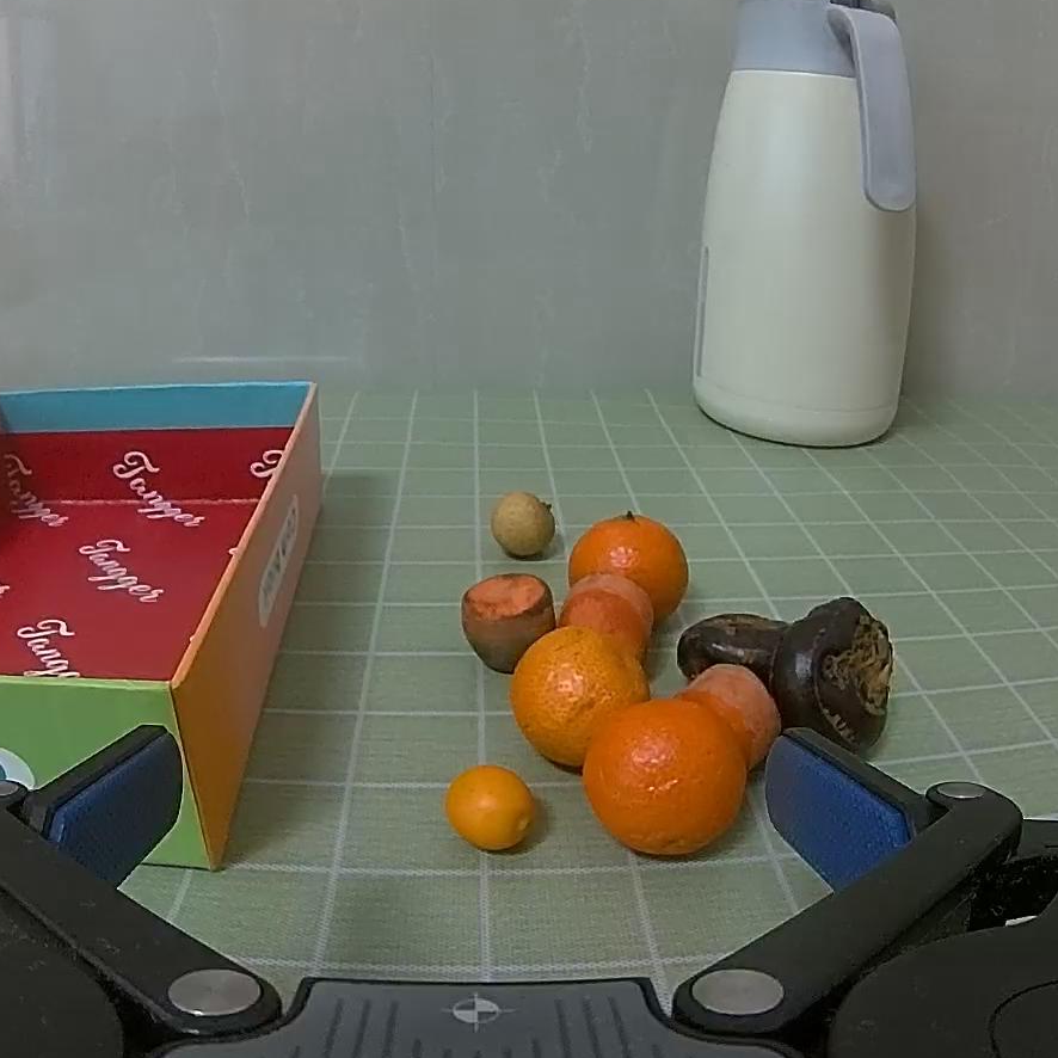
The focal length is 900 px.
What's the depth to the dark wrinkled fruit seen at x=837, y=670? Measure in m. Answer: 0.236 m
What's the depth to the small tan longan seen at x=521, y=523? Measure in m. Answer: 0.364 m
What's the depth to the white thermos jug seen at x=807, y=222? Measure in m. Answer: 0.445 m
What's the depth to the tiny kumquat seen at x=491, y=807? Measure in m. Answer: 0.216 m
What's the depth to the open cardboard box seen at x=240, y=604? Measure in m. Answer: 0.246 m
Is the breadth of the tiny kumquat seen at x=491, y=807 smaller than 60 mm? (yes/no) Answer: yes
